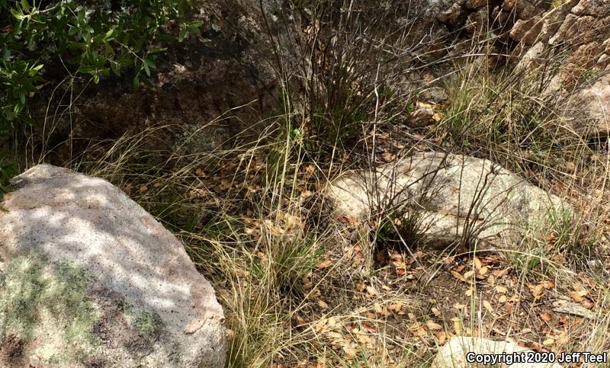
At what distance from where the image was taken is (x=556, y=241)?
346 cm

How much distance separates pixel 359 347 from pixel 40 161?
6.55ft

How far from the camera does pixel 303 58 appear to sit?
378 centimetres

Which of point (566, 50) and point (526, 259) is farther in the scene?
point (566, 50)

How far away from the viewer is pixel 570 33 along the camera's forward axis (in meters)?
4.63

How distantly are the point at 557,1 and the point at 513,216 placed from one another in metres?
2.05

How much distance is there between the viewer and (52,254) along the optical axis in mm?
2154

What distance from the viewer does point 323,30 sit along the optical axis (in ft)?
14.3

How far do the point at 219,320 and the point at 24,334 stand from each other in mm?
695

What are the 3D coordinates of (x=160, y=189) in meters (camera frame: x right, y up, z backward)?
(-0.85, -0.03, -3.41)

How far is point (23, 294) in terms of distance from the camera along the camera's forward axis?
6.89ft

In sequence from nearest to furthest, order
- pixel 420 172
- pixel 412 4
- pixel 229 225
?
pixel 229 225, pixel 420 172, pixel 412 4

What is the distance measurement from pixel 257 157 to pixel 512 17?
265cm

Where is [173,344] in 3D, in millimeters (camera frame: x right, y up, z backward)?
(-478, -582, -2102)

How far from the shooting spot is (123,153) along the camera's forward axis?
350 cm

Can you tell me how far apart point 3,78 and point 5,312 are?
1.21 m

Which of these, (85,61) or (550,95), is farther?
(550,95)

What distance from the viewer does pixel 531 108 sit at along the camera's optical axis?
13.8ft

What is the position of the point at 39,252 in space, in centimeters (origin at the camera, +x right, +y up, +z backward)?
(-99, -26, -216)

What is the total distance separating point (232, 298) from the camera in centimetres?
291

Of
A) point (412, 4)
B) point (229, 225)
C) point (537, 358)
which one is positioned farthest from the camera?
point (412, 4)

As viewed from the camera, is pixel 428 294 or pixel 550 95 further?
pixel 550 95

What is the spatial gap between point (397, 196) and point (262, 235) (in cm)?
90
